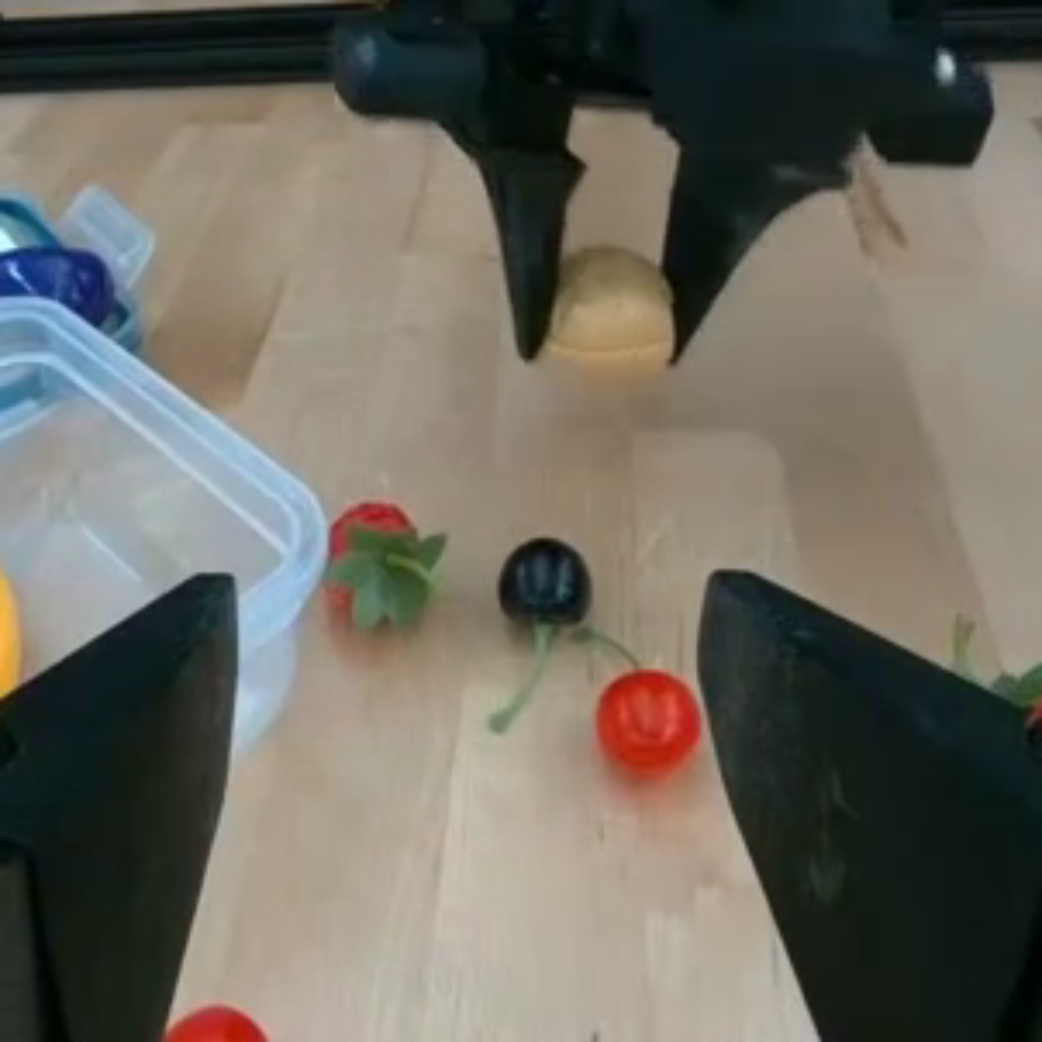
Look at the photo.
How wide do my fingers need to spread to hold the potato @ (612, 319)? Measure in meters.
0.035 m.

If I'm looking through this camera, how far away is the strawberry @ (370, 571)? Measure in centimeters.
30.5 cm.

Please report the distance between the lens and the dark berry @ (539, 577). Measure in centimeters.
30.5 cm.

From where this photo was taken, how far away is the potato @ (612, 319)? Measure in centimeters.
33.3 cm.

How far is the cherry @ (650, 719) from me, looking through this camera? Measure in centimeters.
26.7 cm.

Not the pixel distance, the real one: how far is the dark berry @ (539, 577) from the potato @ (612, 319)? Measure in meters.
0.083 m.

